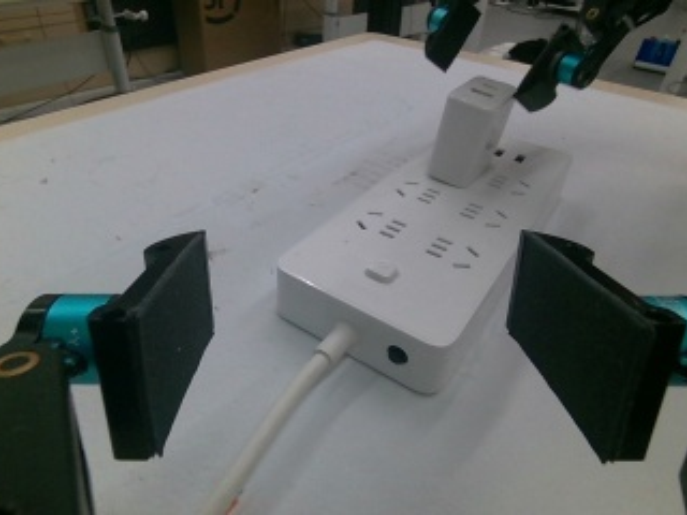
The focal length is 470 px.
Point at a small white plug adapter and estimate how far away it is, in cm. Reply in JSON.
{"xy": [479, 101], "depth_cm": 24.8}
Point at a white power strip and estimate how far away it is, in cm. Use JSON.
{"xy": [398, 271], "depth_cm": 20.6}
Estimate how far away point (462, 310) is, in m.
0.189
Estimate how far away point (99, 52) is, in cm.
189.8
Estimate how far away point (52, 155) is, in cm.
36.3
